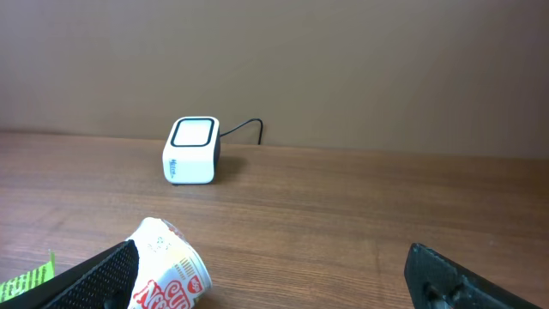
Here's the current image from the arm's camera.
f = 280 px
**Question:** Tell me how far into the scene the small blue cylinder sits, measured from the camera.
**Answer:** not in frame

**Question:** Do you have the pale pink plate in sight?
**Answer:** no

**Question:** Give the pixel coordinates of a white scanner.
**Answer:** (193, 150)

